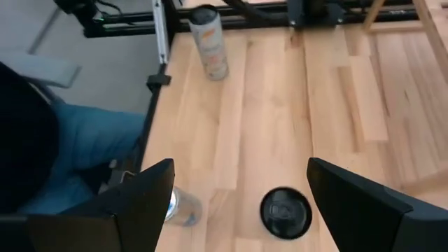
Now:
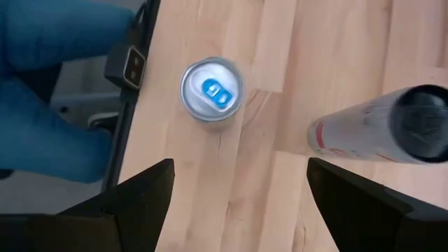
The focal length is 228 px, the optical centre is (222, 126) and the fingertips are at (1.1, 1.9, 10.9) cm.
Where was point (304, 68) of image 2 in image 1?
[251, 168]
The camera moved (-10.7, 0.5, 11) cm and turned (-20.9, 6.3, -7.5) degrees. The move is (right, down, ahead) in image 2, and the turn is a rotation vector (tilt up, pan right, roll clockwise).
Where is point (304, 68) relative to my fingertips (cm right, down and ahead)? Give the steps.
In image 1: (251, 168)
Lens distortion: small
Corrected for the turn = (251, 168) rotated by (20.9, -6.3, 7.5) degrees = (225, 86)
Shift in x = 225 - 304 = -79 px
Pixels from centre = 225 - 222 = 3 px
Depth = (focal length × move right - pixels from centre × move ahead) / shift = (228 × (-10.7) - 3 × 11) / (-79) = (-2439.6 - 33) / (-79) = -2472.6 / (-79) = 31.3 cm
Right of the camera ≈ 11.4 cm
Down from the camera ≈ -8.1 cm
From the fingertips = (right, down, depth) - fingertips = (11.4, -8.1, 31.3) - (1.1, 1.9, 10.9) = (10.3, -10.0, 20.4) cm
Between the fingers? no
